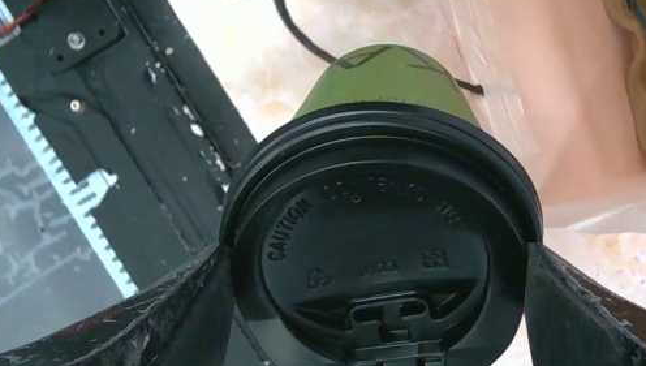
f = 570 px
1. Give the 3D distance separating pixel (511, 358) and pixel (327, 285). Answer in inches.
around 15.0 inches
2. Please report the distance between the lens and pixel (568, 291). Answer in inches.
around 4.1 inches
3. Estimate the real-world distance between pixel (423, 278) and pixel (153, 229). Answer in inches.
around 15.2 inches
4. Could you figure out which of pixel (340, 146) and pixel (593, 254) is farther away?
pixel (593, 254)
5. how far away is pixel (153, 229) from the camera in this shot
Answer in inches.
around 19.3 inches
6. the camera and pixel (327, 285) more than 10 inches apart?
no
